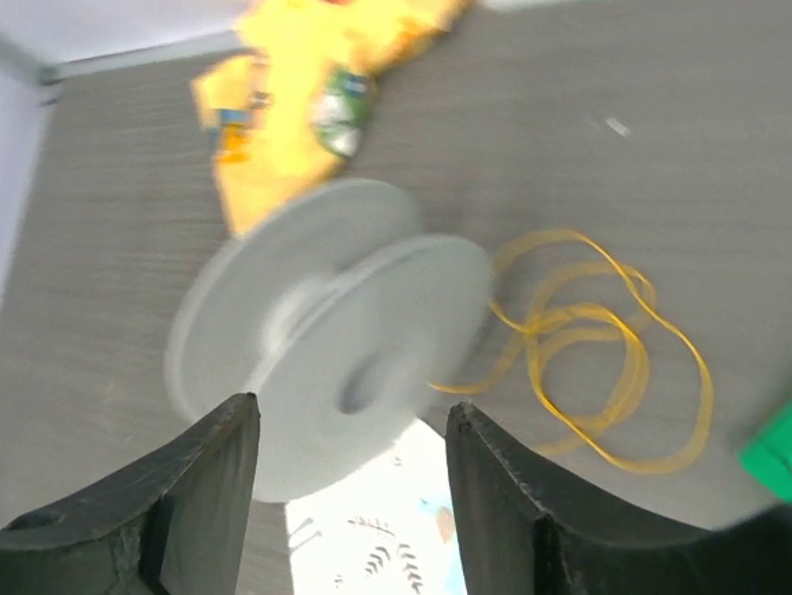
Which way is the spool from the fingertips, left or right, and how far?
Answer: left: 0.4 inches
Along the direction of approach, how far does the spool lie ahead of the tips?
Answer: about 4.4 inches
